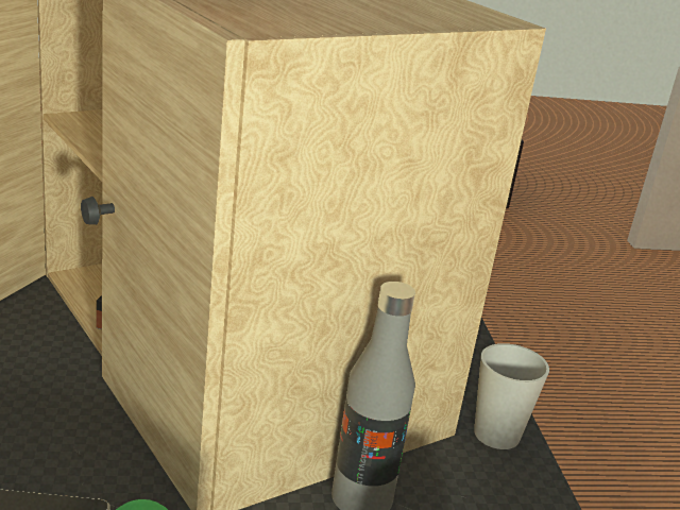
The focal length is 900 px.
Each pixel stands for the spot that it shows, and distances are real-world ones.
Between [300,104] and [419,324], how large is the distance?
0.925 feet

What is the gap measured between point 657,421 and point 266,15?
2.101 m

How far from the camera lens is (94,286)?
3.775 ft

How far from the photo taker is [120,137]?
2.697 feet

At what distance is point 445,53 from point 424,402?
36.8 cm

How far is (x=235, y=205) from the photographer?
68.2 cm

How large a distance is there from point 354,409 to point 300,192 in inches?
8.42

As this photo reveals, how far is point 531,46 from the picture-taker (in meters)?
0.781

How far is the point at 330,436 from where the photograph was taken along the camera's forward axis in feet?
2.834

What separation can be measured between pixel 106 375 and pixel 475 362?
0.443m

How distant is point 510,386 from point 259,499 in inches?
10.91

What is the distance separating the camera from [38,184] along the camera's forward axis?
1105mm

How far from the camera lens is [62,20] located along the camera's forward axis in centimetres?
103.3

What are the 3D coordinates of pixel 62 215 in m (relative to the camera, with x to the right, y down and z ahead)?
(-0.355, -0.051, 1.142)

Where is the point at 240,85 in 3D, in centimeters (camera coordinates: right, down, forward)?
(-7.1, -12.1, 64.1)

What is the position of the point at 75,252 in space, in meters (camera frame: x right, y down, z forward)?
(-0.348, -0.004, 1.177)

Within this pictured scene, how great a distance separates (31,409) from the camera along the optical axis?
0.927m

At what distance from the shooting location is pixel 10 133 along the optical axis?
1.031 meters
